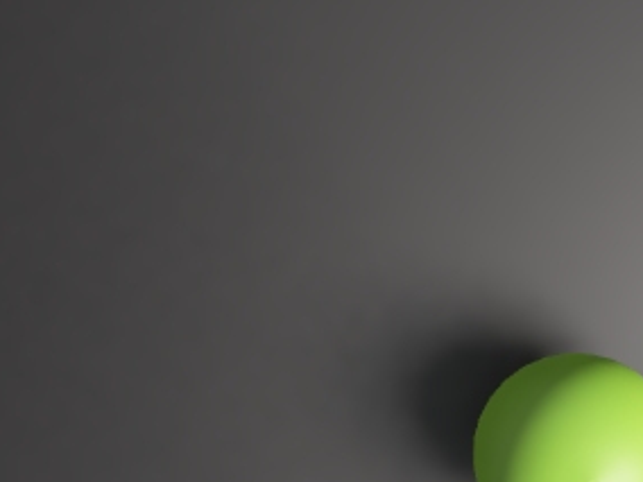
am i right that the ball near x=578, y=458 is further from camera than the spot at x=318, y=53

no

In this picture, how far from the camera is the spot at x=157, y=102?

310 millimeters

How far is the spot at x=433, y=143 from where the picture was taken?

299 millimeters

